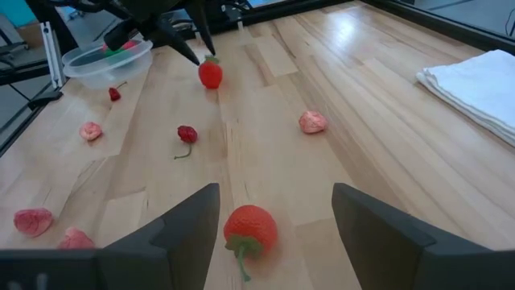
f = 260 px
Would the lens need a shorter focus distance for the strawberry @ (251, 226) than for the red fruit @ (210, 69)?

yes

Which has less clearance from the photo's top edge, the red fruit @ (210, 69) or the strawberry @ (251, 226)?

the red fruit

